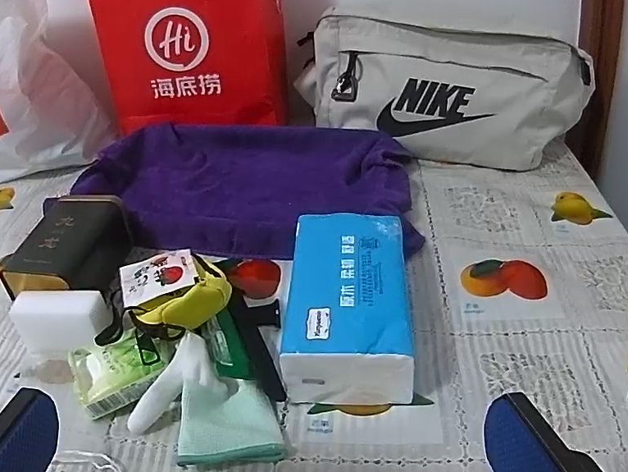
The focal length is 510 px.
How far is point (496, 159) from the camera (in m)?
0.57
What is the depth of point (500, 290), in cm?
41.4
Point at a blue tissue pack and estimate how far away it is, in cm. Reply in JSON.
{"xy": [344, 348], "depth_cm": 31.3}
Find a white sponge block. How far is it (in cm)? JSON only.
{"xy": [53, 322], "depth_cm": 37.6}
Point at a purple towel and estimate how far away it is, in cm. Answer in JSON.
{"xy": [208, 189], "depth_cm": 58.4}
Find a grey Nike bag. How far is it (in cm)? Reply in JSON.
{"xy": [458, 89], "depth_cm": 54.6}
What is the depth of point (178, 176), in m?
0.61
